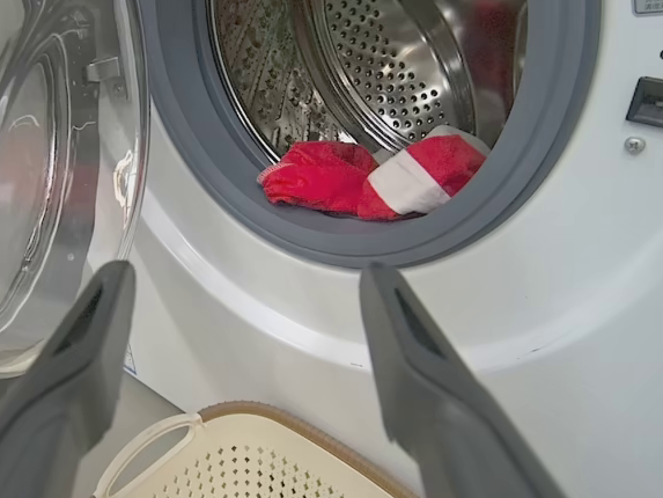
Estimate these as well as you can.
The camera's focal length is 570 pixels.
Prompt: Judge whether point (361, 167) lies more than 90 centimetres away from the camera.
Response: no

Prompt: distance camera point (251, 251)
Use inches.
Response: approx. 19.6 inches

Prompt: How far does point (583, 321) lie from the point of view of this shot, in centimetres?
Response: approx. 34.9 centimetres

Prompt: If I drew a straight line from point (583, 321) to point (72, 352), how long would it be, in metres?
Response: approx. 0.324 metres

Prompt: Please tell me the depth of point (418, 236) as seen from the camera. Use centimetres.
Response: approx. 39.9 centimetres

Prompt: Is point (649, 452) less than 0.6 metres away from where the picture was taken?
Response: yes

